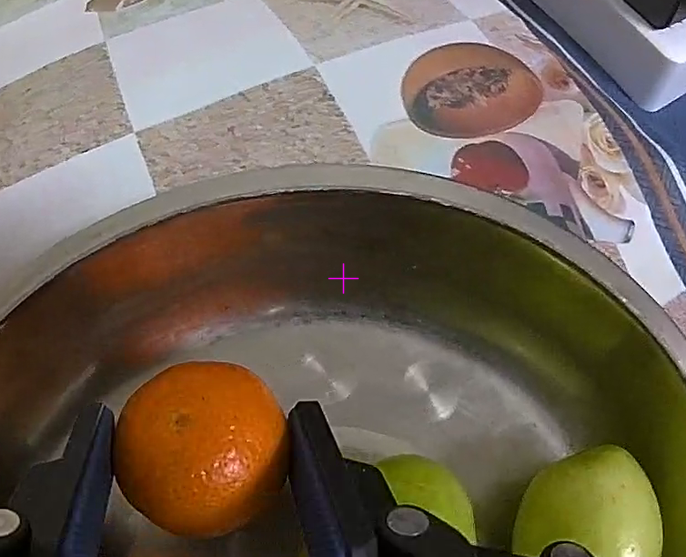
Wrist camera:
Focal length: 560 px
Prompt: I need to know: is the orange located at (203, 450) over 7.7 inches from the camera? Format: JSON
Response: {"result": false}

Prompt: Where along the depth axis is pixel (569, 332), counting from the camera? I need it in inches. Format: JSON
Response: {"result_in": 5.5}

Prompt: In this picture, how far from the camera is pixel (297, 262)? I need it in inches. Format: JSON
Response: {"result_in": 5.9}

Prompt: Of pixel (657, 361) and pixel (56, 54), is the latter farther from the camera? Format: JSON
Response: {"result": true}

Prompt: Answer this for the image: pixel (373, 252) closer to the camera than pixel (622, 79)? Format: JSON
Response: {"result": true}

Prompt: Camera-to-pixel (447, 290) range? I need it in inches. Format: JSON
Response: {"result_in": 5.9}

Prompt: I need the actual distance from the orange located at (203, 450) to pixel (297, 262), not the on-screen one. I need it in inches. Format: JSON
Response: {"result_in": 2.4}

